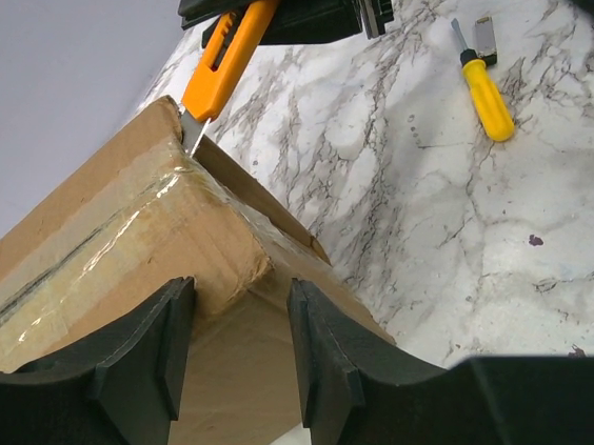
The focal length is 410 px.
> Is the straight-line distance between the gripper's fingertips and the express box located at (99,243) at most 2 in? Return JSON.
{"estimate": false}
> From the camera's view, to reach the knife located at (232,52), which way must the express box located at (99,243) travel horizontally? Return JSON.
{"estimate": "right"}
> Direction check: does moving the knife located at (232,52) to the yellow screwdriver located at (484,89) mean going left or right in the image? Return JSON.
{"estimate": "right"}
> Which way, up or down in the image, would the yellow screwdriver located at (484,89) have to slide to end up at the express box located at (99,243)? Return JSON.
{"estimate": "down"}
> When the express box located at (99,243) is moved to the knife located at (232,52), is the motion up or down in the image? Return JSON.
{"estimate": "up"}
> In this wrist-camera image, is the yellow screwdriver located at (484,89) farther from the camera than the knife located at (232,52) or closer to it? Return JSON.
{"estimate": "farther"}
